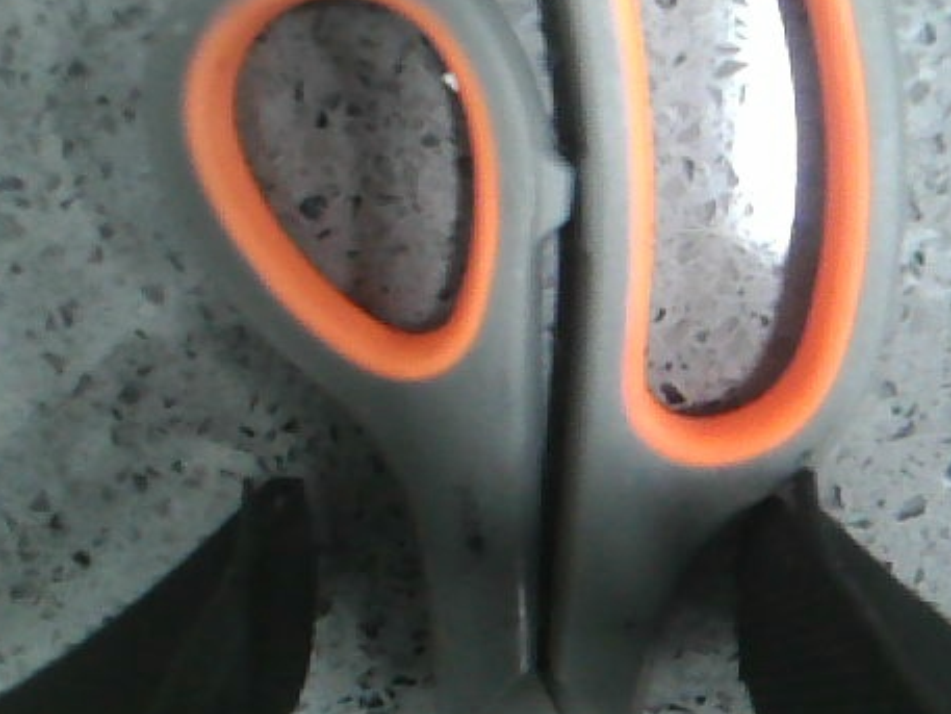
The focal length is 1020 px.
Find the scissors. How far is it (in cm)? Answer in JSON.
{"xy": [567, 494], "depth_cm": 11.5}
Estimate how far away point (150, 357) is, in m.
0.120
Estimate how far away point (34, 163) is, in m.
0.115
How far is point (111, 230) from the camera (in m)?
0.117
